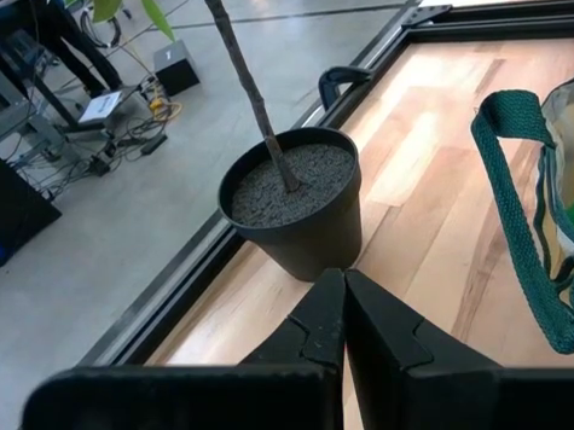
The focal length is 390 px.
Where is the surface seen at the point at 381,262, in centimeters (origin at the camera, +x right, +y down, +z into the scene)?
(8.4, 4.3, 34.5)

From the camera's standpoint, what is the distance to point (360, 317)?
8.3 centimetres

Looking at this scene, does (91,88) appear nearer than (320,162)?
No

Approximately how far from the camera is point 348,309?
0.088 meters

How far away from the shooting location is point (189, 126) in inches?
108.51

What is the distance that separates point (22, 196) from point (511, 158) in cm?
270.0

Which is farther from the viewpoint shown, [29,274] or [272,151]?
[29,274]

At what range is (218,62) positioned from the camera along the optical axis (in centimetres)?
340.3

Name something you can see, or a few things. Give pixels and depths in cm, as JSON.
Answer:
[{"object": "pot", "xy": [289, 208], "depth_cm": 31.2}]

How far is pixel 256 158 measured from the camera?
14.33 inches

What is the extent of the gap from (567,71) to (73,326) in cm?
197.6

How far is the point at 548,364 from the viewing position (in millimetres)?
243

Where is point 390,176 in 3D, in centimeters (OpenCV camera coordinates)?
(11.2, -4.1, 41.5)

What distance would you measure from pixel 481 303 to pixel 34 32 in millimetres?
3562

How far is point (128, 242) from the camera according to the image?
2078mm

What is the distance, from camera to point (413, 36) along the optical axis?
0.593 metres

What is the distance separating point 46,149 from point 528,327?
10.826 feet

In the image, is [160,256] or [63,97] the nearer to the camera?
[160,256]
